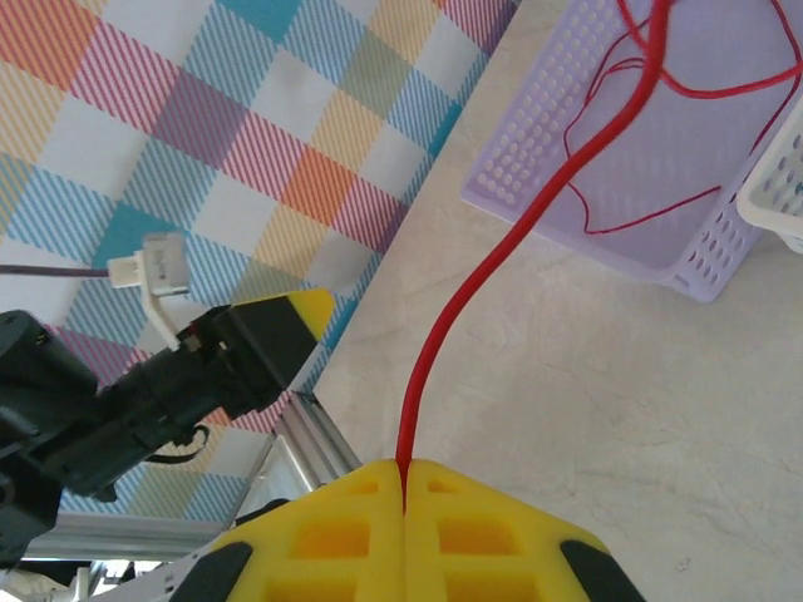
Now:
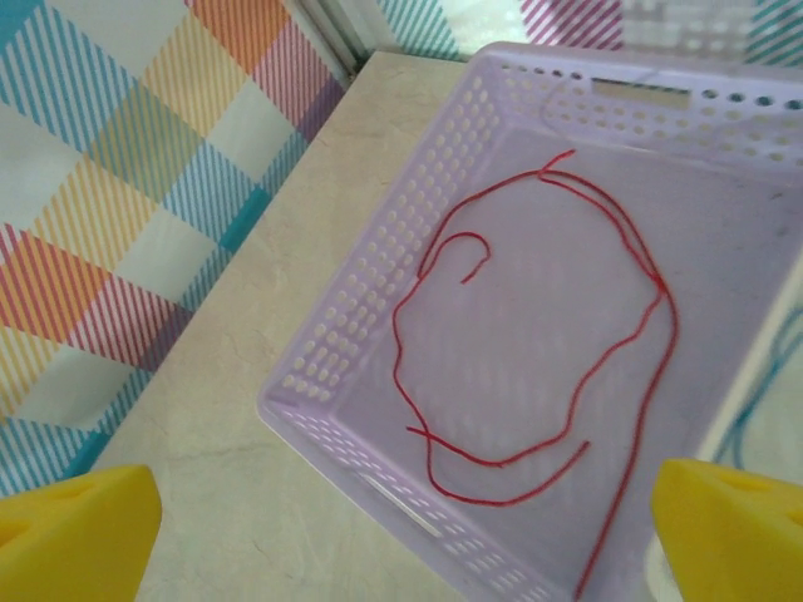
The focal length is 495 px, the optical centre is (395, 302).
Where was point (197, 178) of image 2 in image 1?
[409, 98]
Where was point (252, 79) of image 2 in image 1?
[444, 13]
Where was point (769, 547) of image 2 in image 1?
on the gripper
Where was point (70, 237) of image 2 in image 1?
[331, 147]
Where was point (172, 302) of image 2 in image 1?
[397, 199]
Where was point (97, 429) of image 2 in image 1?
[352, 297]
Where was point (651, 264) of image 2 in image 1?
out of view
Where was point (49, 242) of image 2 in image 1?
[319, 151]
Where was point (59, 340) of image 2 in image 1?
[327, 224]
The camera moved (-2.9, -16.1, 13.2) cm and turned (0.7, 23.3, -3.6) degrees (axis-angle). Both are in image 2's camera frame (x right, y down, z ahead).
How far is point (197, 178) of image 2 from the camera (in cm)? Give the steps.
Match in image 1: (409, 98)
Lens distortion: small
Without the rotation = (409, 98) rotated by (-0.7, -23.3, 3.6) degrees = (213, 86)
Parallax in y = 86 - 178 = -92 px
Pixels from centre = 86 - 302 = -216 px
Depth = (focal length × move down - pixels from centre × move ahead) / parallax = (495 × (-16.1) - (-216) × 13.2) / (-92) = (-7969.5 - (-2851.2)) / (-92) = -5118.3 / (-92) = 55.6 cm
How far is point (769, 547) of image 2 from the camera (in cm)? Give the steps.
Match in image 1: it moves with the camera, so can't triangulate
Estimated depth ≈ 6.6 cm
